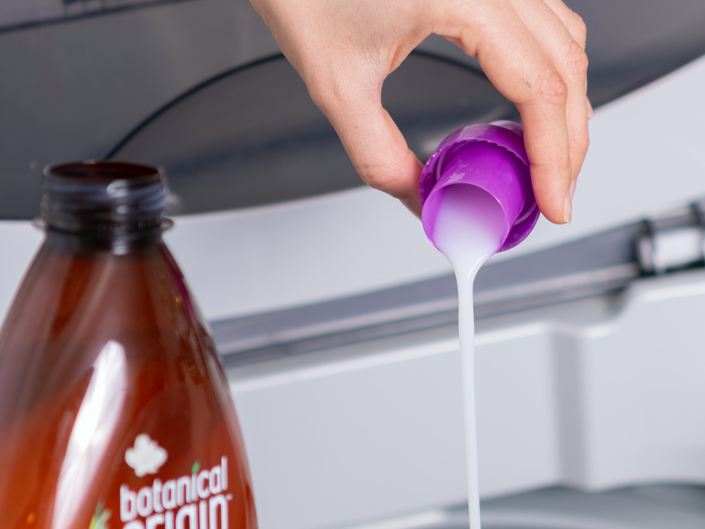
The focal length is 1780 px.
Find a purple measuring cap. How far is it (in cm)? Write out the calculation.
Pixel: (486, 173)
Edge pixels: (435, 150), (539, 210)
Apparent size = sqrt((539 - 435)**2 + (210 - 150)**2) = 120 px
Actual size ~ 4.3 cm
Depth = focal length * actual size / apparent size = 1780 * 4.3 / 120 = 63.8 cm
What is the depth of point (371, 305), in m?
0.813
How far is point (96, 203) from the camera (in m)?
0.602
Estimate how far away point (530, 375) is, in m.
0.813
